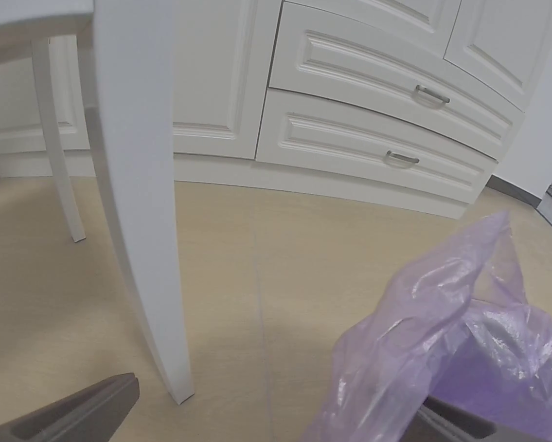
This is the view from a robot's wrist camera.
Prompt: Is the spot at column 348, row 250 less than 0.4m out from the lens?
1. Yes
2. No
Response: 2. No

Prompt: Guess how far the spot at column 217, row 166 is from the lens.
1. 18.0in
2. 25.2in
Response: 2. 25.2in

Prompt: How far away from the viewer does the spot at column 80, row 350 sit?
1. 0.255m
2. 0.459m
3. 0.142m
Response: 1. 0.255m

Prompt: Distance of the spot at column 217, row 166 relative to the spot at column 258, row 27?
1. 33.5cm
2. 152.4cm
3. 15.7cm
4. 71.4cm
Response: 1. 33.5cm

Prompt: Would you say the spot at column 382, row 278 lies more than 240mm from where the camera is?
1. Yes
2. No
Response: 1. Yes

